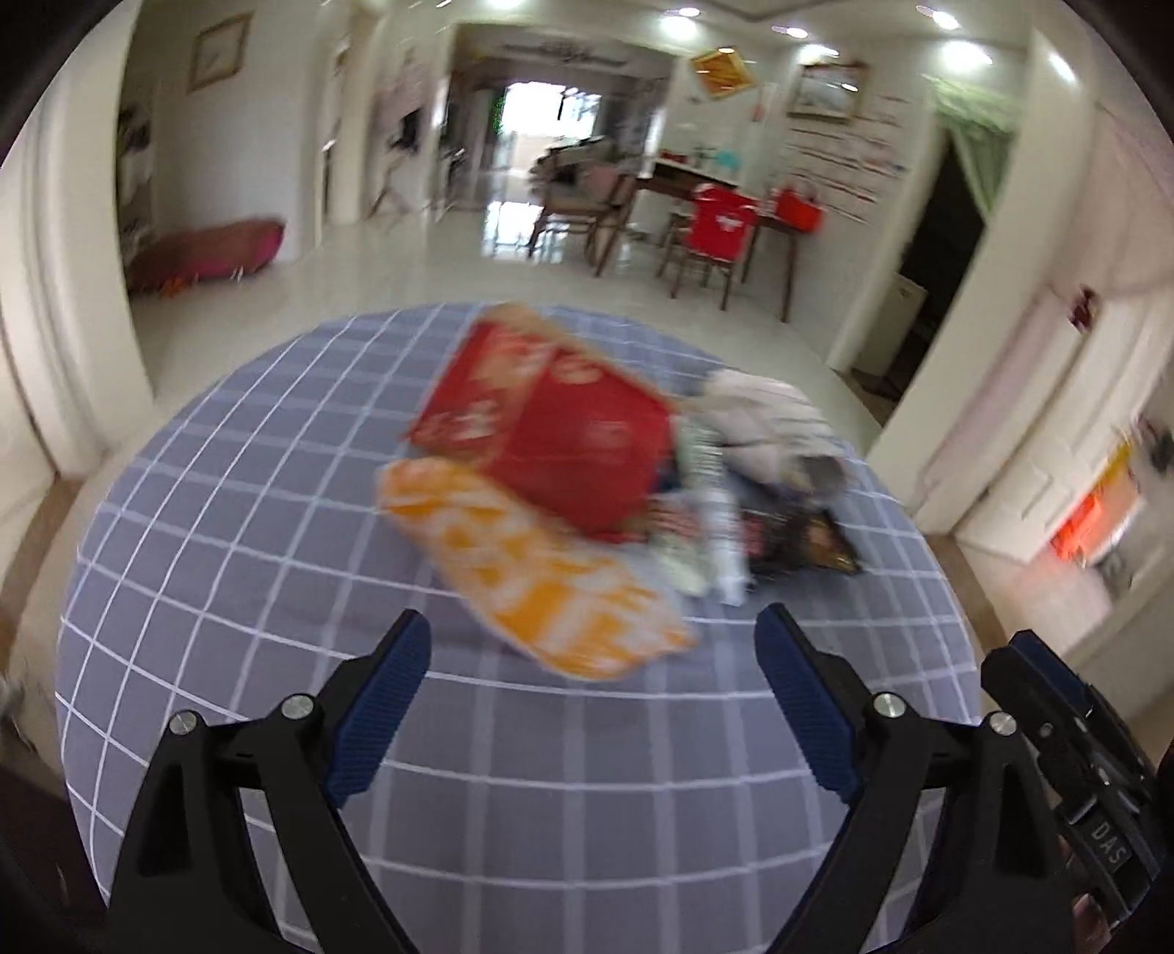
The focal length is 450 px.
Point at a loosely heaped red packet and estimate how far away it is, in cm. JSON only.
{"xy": [527, 405], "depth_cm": 18.0}
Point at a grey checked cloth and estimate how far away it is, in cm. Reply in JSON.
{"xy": [536, 813], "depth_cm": 12.1}
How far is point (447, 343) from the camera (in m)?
0.310
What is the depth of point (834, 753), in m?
0.064
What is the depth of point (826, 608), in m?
0.211
